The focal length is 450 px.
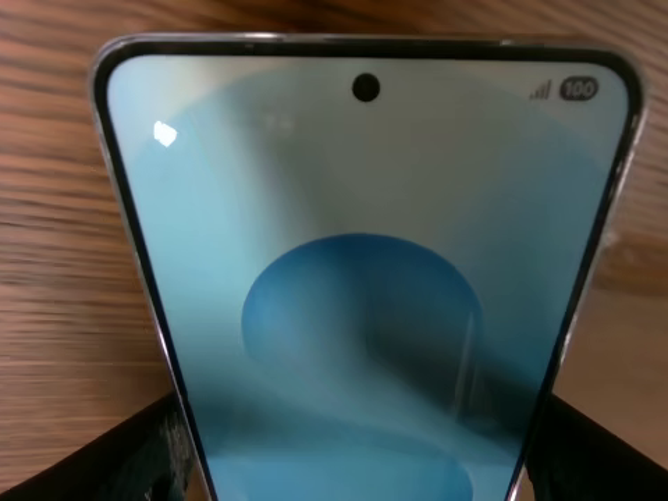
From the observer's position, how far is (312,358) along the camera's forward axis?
0.080m

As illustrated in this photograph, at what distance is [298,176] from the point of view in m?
0.066

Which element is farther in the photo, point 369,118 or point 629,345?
point 629,345

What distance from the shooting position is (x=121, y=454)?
0.229ft

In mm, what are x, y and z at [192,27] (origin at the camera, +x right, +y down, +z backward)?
(-20, -31, -65)

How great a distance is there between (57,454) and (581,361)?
13.1cm

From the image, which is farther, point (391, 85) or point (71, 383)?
point (71, 383)

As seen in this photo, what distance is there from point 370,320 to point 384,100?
3.6 cm

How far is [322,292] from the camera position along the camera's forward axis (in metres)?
0.075

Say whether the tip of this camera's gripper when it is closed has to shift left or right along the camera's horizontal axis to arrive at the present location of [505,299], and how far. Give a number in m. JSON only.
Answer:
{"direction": "right", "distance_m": 0.023}

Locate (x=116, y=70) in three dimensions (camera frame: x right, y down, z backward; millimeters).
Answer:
(-28, -23, -60)

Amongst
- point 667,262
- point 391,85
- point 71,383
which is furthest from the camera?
point 667,262

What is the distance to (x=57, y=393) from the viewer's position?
0.090 metres

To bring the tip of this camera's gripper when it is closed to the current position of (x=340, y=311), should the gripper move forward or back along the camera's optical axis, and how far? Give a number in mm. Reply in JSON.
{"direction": "back", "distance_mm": 19}

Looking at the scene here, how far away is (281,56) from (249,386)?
0.056m

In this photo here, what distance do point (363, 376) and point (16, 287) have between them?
6.0cm

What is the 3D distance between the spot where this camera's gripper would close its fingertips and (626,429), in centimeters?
11.5

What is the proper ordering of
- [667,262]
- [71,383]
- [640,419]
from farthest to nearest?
[640,419], [667,262], [71,383]

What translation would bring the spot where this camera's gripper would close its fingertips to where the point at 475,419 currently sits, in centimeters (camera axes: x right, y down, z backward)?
(2.1, -0.1, 1.0)

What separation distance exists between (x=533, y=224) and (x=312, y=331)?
0.040 metres

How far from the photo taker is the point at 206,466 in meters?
0.094

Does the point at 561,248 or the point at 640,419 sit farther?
the point at 640,419

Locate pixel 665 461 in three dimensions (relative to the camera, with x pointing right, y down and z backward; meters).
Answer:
(0.134, 0.085, -0.171)

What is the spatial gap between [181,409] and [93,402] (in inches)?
0.79

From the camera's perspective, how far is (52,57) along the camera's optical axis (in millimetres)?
63

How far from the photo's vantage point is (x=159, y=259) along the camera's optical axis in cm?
7.2

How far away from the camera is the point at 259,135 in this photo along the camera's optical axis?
0.063m
